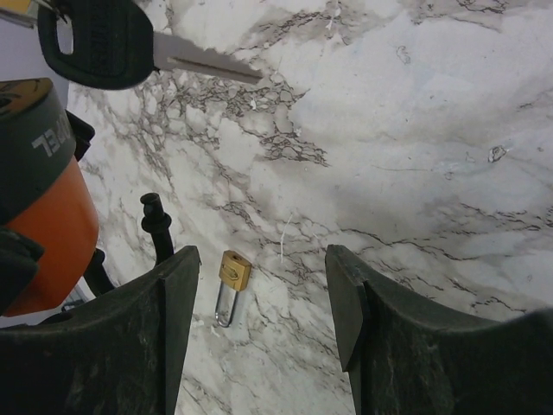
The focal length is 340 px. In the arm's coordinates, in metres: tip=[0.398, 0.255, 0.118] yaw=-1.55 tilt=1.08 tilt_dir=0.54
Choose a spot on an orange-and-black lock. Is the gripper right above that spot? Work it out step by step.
Orange-and-black lock: at (47, 205)
Spot straight below the gripper: (369, 235)
Error right in the picture ≈ 0.023 m (measured in the arm's xy plane; from this camera angle, the point appears left of the landing spot)
Error up in the picture ≈ 0.020 m
Picture right, in the arm's axes = (cos(yaw), sin(yaw)) = (cos(-1.55), sin(-1.55)) = (0.021, -1.000)
Picture up, in the arm's axes = (-sin(yaw), cos(yaw)) = (1.000, 0.021)
Move = error right × picture right + error up × picture up = 0.023 × (0.021, -1.000) + 0.020 × (1.000, 0.021) = (0.020, -0.023) m
Target = tip + move = (0.398, 0.255) + (0.020, -0.023) = (0.418, 0.232) m
Distance to move = √(0.020² + (-0.023)²) = 0.030 m
Lined up (within 0.02 m)? 0.030 ≥ 0.02, so no
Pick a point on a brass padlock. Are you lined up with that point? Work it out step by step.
Brass padlock: at (235, 270)
Spot straight below the gripper: (369, 235)
Error right in the picture ≈ -0.122 m
Error up in the picture ≈ -0.035 m
Picture right, in the arm's axes = (cos(yaw), sin(yaw)) = (cos(-1.55), sin(-1.55)) = (0.021, -1.000)
Picture up, in the arm's axes = (-sin(yaw), cos(yaw)) = (1.000, 0.021)
Move = error right × picture right + error up × picture up = -0.122 × (0.021, -1.000) + (-0.035) × (1.000, 0.021) = (-0.038, 0.121) m
Target = tip + move = (0.398, 0.255) + (-0.038, 0.121) = (0.360, 0.376) m
Distance to move = √((-0.038)² + 0.121²) = 0.127 m
Lined up (within 0.02 m)? 0.127 ≥ 0.02, so no
